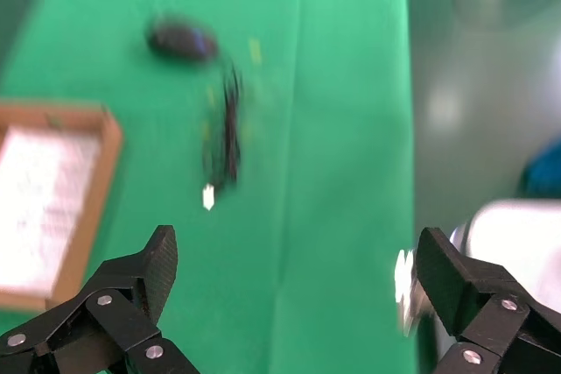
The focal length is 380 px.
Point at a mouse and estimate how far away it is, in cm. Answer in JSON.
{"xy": [178, 39], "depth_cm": 51.0}
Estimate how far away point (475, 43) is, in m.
0.518
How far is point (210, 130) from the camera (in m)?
0.471
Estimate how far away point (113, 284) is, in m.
0.114
